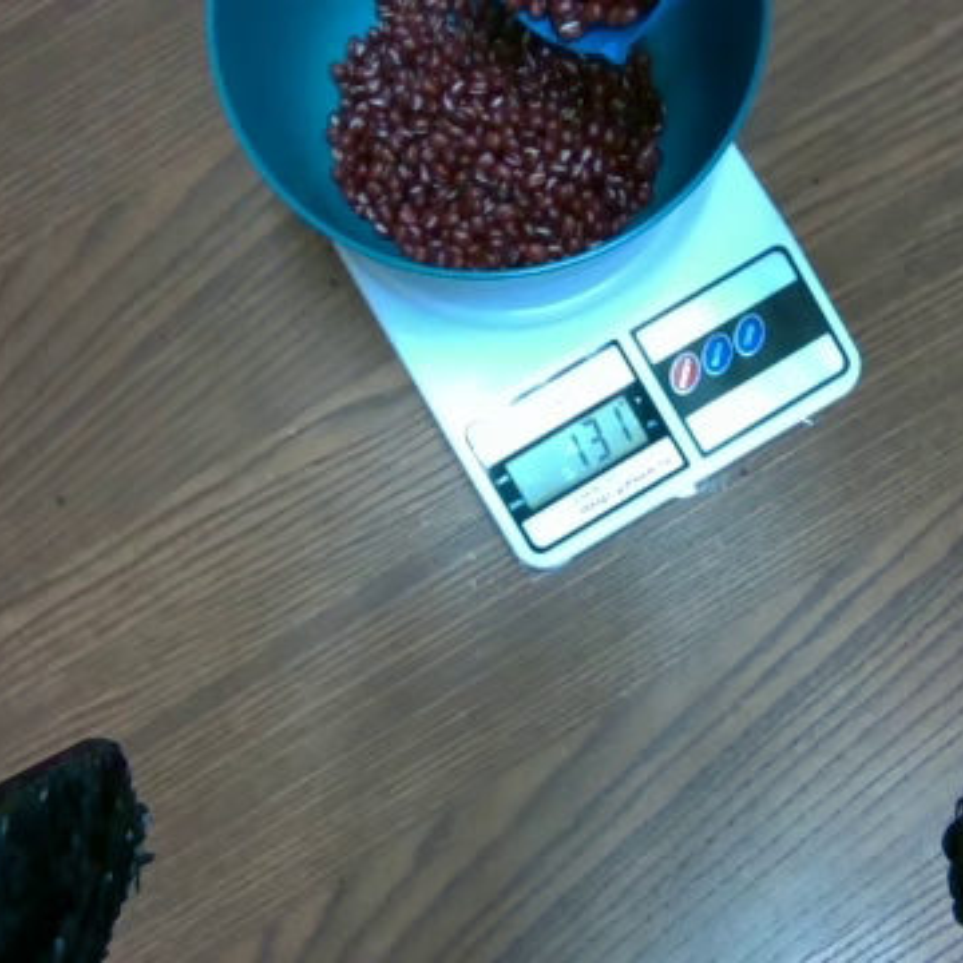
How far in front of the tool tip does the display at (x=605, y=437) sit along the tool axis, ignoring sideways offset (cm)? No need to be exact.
Looks like 24 centimetres.

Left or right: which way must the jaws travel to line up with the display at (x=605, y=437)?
My answer: right.

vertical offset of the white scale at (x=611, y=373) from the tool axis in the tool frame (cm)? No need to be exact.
It's 4 centimetres down in the gripper's frame.

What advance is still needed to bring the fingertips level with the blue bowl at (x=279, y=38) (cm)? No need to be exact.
25 centimetres along the approach axis.

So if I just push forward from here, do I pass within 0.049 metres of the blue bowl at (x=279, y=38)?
No.

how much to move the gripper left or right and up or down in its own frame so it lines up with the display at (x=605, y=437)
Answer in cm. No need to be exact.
Go 2 centimetres right and 6 centimetres down.

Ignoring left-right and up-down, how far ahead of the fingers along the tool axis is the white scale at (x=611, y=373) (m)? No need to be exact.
Around 0.25 metres forward.

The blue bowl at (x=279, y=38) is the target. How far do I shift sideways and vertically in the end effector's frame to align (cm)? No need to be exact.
Go 10 centimetres left and 8 centimetres up.

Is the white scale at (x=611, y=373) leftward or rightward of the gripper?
The white scale at (x=611, y=373)? right.

